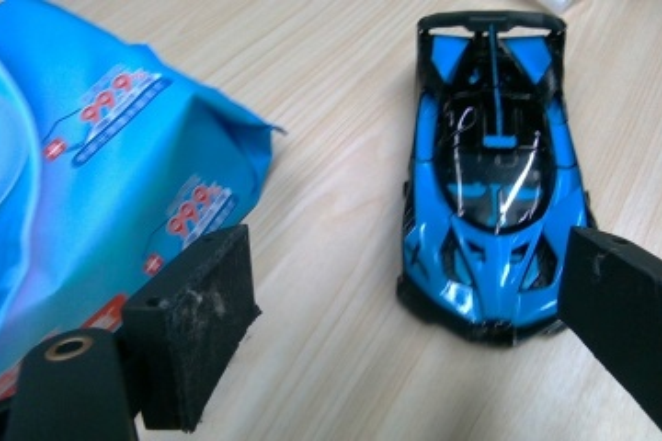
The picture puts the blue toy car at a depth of 14 centimeters.
